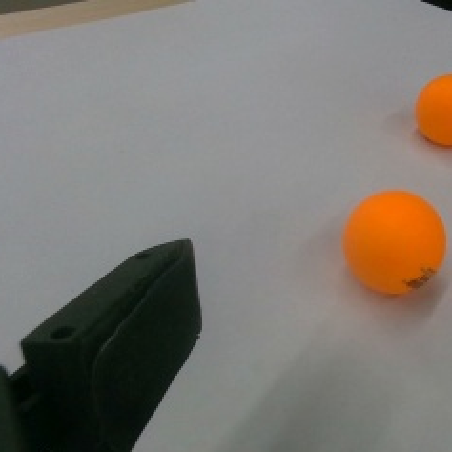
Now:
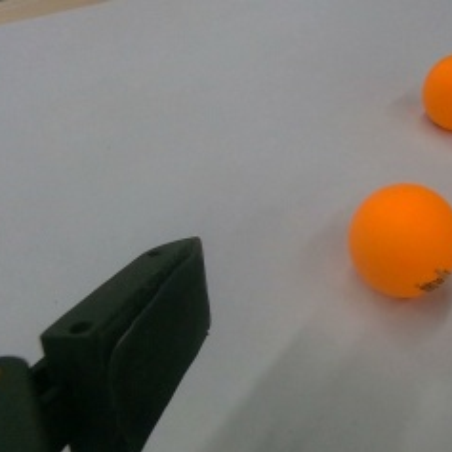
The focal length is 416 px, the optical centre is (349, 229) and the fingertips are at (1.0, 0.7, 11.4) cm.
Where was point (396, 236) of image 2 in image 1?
[386, 236]
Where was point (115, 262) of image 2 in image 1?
[109, 263]
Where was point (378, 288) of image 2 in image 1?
[370, 286]
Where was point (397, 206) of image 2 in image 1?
[388, 210]
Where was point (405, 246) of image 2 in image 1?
[394, 246]
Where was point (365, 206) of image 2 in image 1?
[358, 211]
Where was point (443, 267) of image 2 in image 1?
[428, 266]
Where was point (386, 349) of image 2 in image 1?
[375, 342]
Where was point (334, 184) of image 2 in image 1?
[330, 191]
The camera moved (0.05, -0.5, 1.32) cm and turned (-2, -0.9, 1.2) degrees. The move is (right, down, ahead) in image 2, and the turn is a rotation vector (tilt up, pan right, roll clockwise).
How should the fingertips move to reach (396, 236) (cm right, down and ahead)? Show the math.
Same point in image 1: (386, 236)
Lens distortion: small
With the camera's turn undone = (386, 236) rotated by (2, 0.9, -1.2) degrees = (393, 221)
Disparity in y = 221 − 236 = -15 px
Pixels from centre = 221 − 229 = -8 px
Depth = (focal length × move down − pixels from centre × move ahead) / disparity = (416 × (-0.5) − (-8) × 1.32) / (-15) = (-208 − (-10.56)) / (-15) = -197.44 / (-15) = 13.2 cm
Right of the camera = (x − centre x) × depth / focal length = (396 − 349) × 13.2 / 416 = 1.5 cm
Down from the camera = (y − centre y) × depth / focal length = (236 − 229) × 13.2 / 416 = 0.2 cm
Offset = (right, down, depth) − fingertips = (1.5, 0.2, 13.2) − (1.0, 0.7, 11.4) = (0.5, -0.5, 1.8) cm
Is that point where the fingertips would close? no
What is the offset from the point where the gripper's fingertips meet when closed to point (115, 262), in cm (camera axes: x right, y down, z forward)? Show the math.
Same point in image 1: (109, 263)
Lens distortion: small
With the camera's turn undone = (109, 263) rotated by (2, 0.9, -1.2) degrees = (119, 253)
Disparity in y = 253 − 262 = -9 px, too small to triangulate
Depth ≈ 15.4 cm
Right of the camera = (x − centre x) × depth / focal length = (115 − 349) × 15.4 / 416 = -8.7 cm
Down from the camera = (y − centre y) × depth / focal length = (262 − 229) × 15.4 / 416 = 1.2 cm
Offset = (right, down, depth) − fingertips = (-8.7, 1.2, 15.4) − (1.0, 0.7, 11.4) = (-9.7, 0.5, 4.0) cm
Is that point where the fingertips would close? no
